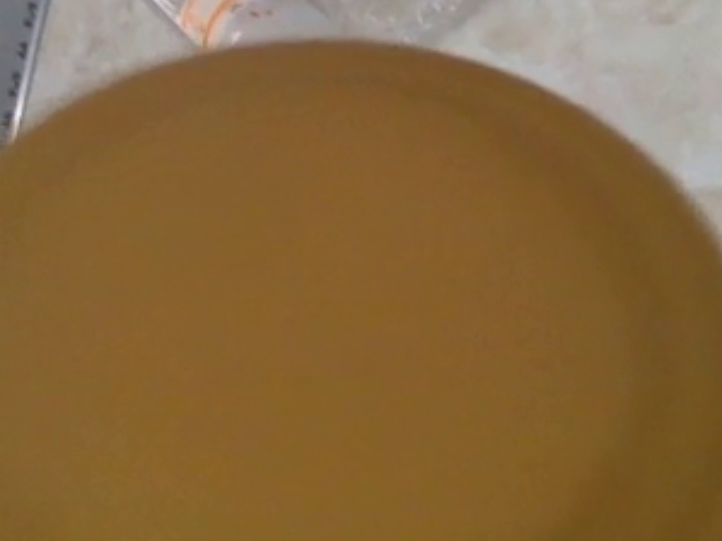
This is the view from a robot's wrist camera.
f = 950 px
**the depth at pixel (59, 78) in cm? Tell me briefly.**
66cm or so.

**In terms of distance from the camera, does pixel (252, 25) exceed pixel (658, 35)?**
yes

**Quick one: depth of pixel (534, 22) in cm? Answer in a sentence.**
It's roughly 39cm from the lens.

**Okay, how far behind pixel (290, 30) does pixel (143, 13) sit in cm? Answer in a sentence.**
Pixel (143, 13) is farther by 16cm.

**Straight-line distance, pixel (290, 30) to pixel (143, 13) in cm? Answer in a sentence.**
It comes to 20cm.

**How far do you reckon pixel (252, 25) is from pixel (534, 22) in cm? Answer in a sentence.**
They're about 13cm apart.

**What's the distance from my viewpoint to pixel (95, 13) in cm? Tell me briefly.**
Around 63cm.

